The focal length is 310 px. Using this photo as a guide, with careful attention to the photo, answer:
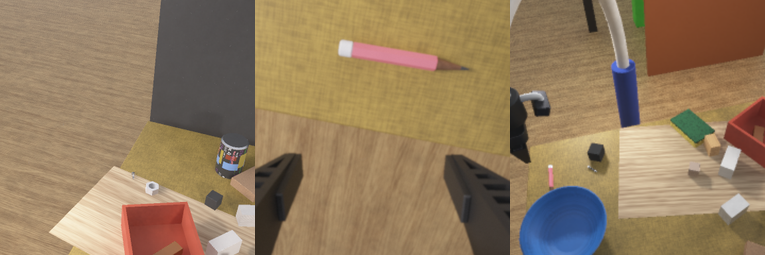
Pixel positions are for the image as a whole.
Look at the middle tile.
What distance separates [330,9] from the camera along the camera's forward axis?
0.211 m

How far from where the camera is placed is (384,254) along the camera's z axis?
3.701ft

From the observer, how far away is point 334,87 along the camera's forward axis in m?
0.235

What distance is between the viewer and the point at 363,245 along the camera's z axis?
1.108m

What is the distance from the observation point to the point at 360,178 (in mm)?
993

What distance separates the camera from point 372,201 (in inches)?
40.57

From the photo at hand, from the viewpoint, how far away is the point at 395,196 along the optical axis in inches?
40.28

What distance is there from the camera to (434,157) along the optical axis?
96.5 cm

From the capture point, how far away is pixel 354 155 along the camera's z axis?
95.7cm
